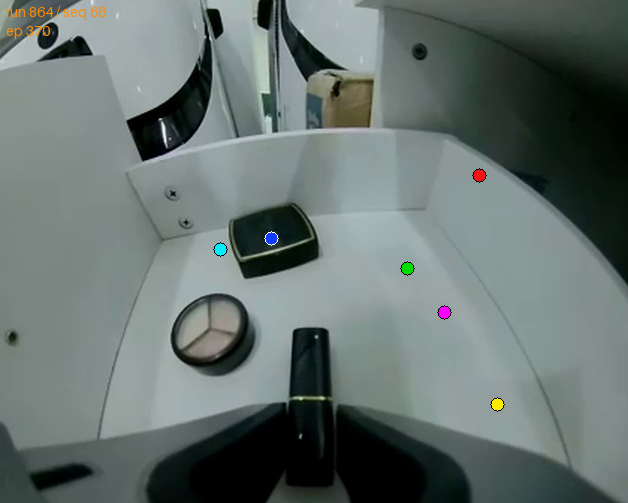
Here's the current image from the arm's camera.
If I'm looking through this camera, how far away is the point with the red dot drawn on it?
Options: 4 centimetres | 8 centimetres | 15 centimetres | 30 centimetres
15 centimetres
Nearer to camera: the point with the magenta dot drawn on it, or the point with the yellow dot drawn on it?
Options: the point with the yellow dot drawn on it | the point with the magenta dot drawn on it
the point with the yellow dot drawn on it
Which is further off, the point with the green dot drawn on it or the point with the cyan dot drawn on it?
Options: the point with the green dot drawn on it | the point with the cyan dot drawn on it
the point with the cyan dot drawn on it
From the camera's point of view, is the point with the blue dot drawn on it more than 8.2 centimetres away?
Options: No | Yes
Yes
